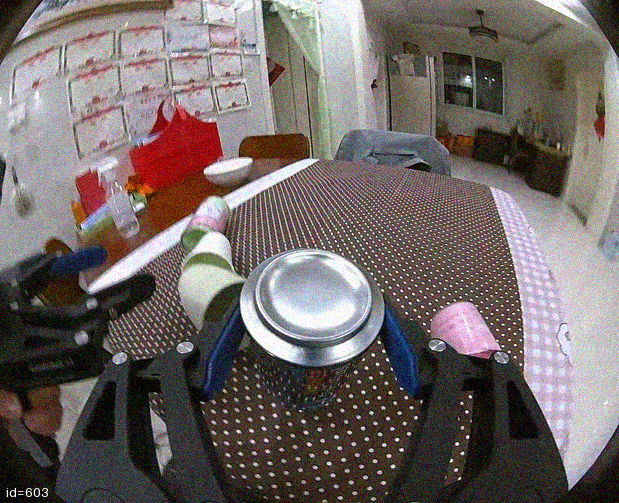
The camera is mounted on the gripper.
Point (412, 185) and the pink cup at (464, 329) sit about 49.4 centimetres from each other.
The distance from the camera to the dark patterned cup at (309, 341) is 8.0 centimetres.
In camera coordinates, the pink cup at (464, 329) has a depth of 16.8 centimetres.
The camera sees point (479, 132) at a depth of 320.9 centimetres.
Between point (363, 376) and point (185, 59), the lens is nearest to point (363, 376).
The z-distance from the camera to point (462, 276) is 29.3 centimetres.
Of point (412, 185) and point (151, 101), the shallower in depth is point (412, 185).
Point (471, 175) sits 277.6 centimetres from the camera.
